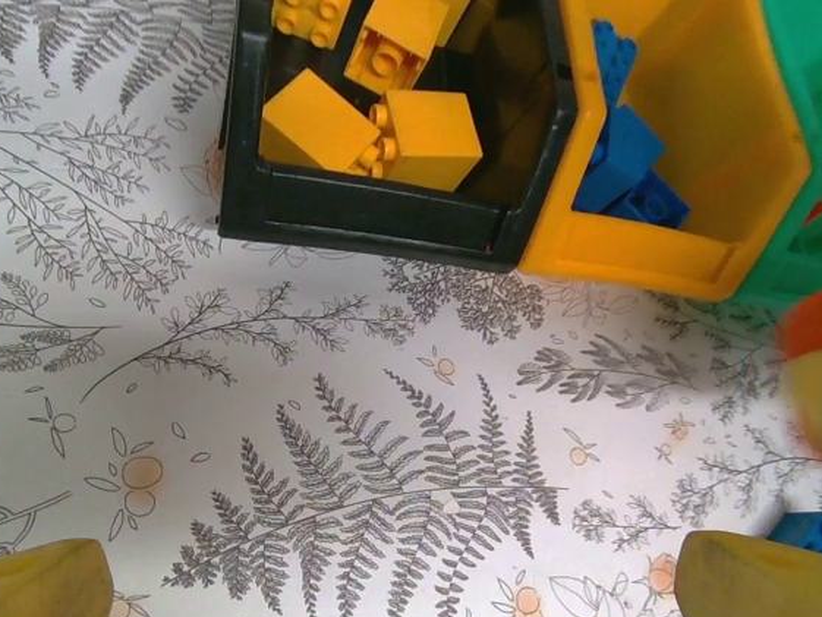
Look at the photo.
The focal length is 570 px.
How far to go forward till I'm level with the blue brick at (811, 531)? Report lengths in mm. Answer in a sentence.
Moving straight along its axis, the tool tip reaches the level of the blue brick at (811, 531) after 134 mm.
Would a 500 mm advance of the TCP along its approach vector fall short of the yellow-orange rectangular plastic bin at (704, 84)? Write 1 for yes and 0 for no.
0
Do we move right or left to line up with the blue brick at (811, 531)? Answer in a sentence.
Relative to my fingers, the blue brick at (811, 531) is on my right.
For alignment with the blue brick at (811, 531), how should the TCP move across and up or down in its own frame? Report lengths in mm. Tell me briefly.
Move the gripper 200 mm right and 120 mm down.
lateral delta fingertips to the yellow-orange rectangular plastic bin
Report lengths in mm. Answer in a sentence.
Measured sideways from the fingers, the position of the yellow-orange rectangular plastic bin is 162 mm right.
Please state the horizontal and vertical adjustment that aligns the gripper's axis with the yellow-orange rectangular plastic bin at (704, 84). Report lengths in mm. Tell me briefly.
Go 162 mm right and 69 mm up.
